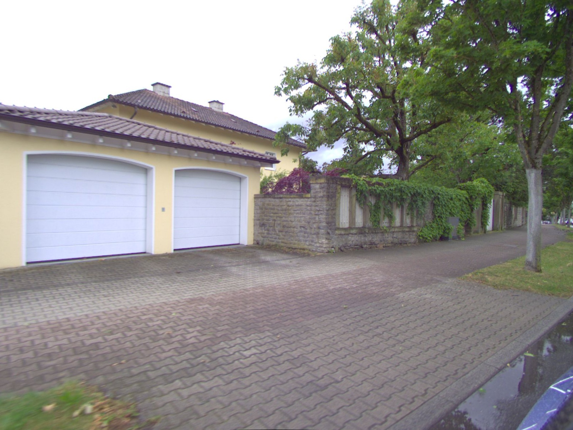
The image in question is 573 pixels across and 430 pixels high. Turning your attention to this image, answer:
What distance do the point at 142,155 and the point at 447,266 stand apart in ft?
25.8

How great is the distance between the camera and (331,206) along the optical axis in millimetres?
10106

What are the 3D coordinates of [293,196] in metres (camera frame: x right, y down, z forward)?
(0.20, -0.54, 10.70)

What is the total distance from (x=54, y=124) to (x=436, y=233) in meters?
13.4

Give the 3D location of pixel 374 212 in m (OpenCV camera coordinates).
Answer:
(2.89, -0.09, 11.83)

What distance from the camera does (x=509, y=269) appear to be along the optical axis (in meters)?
8.35

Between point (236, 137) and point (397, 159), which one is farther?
point (236, 137)

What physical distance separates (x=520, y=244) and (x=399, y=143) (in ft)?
20.0

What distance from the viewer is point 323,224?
10.0m

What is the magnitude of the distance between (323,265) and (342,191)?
3.15 metres

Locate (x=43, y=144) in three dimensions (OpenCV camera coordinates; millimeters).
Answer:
(-4868, -1366, 6973)

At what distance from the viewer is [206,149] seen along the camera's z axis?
9.54m

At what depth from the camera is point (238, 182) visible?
38.0ft

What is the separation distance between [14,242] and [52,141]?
6.70 ft

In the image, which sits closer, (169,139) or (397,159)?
(169,139)

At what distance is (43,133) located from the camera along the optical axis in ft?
22.8

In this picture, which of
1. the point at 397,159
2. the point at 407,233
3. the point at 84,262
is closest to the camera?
the point at 84,262

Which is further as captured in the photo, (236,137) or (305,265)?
(236,137)

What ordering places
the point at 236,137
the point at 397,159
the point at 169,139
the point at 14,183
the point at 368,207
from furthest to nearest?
the point at 236,137 → the point at 397,159 → the point at 368,207 → the point at 169,139 → the point at 14,183

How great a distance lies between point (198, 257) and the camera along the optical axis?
8.60 meters

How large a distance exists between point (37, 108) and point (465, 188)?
17.3 metres

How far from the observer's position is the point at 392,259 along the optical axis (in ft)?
30.9

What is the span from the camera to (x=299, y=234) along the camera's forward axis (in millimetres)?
10577
